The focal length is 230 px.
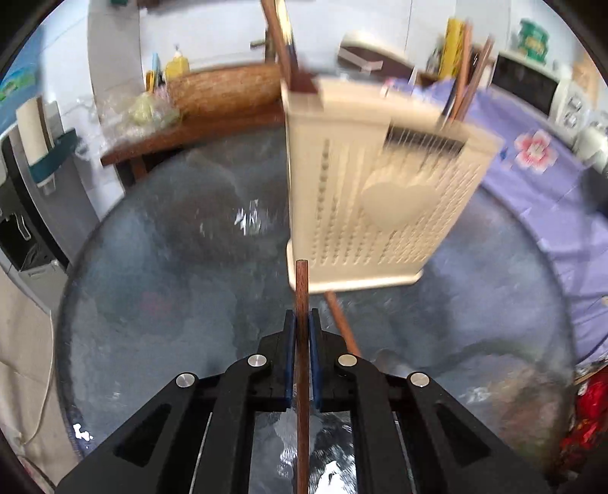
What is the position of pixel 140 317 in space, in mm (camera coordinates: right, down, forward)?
(-154, 59, 175)

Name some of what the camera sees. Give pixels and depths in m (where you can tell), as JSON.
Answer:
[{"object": "brown chopstick", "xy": [301, 289]}, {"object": "cream utensil holder", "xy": [380, 197], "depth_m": 0.130}, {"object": "glass bench", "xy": [171, 266]}]

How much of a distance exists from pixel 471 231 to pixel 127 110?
864 millimetres

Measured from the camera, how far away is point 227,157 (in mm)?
372

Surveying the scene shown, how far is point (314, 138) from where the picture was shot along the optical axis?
3.89 inches

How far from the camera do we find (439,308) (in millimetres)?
198

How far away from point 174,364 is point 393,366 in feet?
0.581

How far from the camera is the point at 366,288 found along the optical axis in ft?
0.689

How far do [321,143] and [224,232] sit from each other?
0.180 meters

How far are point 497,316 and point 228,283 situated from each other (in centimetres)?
29.2

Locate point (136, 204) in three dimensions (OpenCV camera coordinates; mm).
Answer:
(-256, -79, 283)

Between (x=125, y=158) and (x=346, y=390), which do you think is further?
(x=125, y=158)

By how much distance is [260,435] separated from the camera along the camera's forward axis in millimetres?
126

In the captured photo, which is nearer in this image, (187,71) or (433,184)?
(433,184)

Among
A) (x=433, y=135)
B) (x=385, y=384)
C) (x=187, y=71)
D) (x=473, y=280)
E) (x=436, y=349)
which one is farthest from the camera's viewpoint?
(x=187, y=71)

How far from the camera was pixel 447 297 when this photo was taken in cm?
20.6

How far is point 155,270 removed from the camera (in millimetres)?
211

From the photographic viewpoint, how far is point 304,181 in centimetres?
11.9
